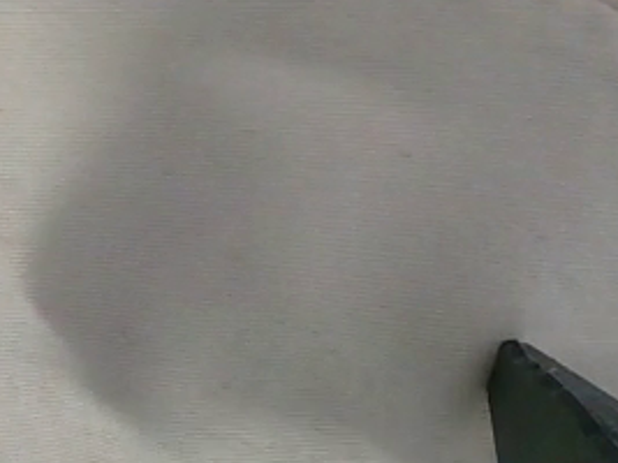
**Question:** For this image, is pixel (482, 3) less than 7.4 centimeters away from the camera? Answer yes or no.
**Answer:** no

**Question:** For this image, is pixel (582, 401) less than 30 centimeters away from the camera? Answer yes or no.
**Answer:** yes

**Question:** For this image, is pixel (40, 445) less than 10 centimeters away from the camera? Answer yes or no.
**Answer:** no

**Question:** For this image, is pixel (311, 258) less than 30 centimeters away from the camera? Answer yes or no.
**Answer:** yes

